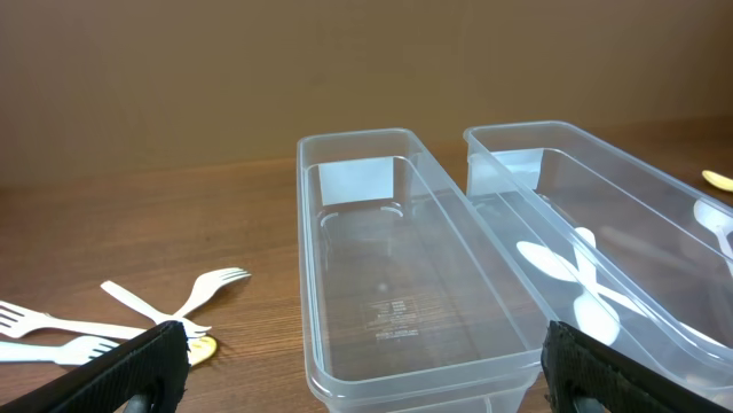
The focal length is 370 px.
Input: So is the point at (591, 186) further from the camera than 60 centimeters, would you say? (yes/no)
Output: No
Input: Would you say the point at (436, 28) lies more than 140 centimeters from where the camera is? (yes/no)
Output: No
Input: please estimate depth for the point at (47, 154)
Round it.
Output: Roughly 55 centimeters
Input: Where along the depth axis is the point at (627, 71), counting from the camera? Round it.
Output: Roughly 64 centimeters
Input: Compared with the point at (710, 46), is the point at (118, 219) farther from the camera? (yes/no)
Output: No
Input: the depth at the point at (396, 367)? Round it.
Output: Roughly 28 centimeters
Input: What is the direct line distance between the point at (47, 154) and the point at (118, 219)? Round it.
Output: Roughly 20 centimeters
